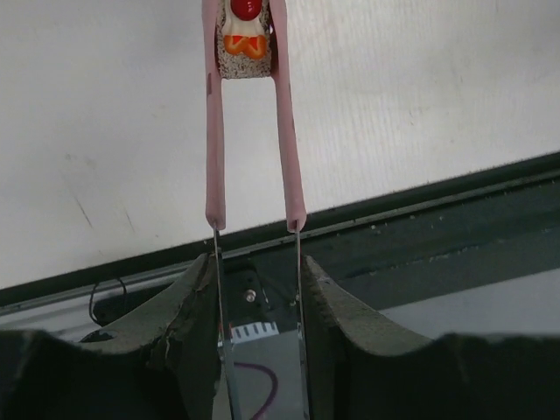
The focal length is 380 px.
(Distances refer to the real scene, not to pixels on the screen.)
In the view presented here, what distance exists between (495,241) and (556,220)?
72mm

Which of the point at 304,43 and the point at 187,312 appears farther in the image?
the point at 304,43

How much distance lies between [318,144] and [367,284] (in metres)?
0.193

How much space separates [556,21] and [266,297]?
1.296 ft

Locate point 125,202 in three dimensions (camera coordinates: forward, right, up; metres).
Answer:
(0.380, -0.158, 0.007)

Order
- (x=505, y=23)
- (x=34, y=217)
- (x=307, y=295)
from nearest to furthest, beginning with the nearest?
(x=307, y=295)
(x=505, y=23)
(x=34, y=217)

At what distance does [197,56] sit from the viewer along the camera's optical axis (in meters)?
0.323

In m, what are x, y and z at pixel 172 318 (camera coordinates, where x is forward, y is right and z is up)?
(0.082, -0.023, -0.024)

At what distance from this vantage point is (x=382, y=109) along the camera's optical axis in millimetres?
365

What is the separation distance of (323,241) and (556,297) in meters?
0.336

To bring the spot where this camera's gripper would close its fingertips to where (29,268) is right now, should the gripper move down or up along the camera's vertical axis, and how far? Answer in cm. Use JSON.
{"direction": "down", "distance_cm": 4.4}

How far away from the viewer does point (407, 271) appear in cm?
46.4

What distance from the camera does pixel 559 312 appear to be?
527 mm

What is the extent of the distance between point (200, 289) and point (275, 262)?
0.338 meters

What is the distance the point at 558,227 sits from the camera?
1.494ft

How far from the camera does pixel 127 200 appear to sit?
0.380 m

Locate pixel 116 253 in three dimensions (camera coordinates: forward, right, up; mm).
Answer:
(408, -179, -48)

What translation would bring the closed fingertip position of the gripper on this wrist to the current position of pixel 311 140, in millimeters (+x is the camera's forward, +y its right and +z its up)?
(223, 37, 87)

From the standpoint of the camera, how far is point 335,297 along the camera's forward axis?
0.097 metres

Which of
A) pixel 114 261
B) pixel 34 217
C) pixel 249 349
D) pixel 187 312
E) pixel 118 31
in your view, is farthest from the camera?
pixel 249 349

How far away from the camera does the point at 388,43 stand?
0.337 m

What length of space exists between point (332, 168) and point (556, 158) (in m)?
0.253

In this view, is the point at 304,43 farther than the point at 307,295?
Yes

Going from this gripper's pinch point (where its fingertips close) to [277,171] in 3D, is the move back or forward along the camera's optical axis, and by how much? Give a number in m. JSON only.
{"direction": "forward", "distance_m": 0.235}

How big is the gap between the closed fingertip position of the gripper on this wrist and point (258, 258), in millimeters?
286

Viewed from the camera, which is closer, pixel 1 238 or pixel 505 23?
pixel 505 23

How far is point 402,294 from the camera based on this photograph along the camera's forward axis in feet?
1.580
